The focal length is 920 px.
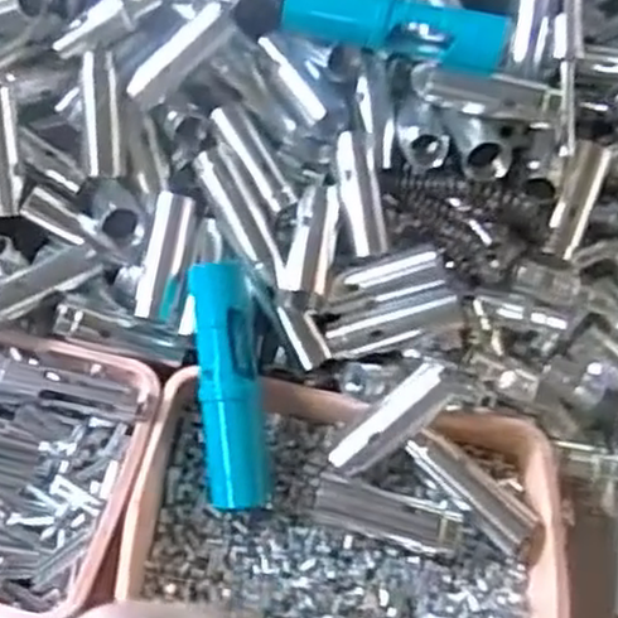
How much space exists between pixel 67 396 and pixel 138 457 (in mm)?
48

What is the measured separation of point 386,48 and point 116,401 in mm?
253

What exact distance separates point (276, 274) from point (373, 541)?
0.464ft

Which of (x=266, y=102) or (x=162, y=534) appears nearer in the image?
(x=162, y=534)

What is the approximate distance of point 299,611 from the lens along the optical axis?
1.479 feet

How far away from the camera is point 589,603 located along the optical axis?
0.479 metres

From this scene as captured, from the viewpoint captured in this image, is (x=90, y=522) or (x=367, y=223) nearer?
(x=90, y=522)

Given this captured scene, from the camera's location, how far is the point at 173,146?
1.708 feet

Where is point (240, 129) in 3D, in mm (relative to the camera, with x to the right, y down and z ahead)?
(-39, -102, 515)

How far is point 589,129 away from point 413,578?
28.4 cm

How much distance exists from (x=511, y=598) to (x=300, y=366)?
15.1cm

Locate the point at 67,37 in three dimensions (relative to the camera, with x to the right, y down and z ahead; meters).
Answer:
(-0.141, -0.158, 0.517)

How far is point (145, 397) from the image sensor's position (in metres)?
0.477

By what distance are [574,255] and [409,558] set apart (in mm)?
189

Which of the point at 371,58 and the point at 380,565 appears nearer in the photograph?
the point at 380,565

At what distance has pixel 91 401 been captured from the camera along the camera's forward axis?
0.472 meters

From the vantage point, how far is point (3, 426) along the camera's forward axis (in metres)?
0.461

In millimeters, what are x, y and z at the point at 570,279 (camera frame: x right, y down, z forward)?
(141, -17, 509)

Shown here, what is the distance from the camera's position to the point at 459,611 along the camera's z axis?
0.462 meters

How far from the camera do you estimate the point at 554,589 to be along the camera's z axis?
45.1 cm

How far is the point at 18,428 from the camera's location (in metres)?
0.464
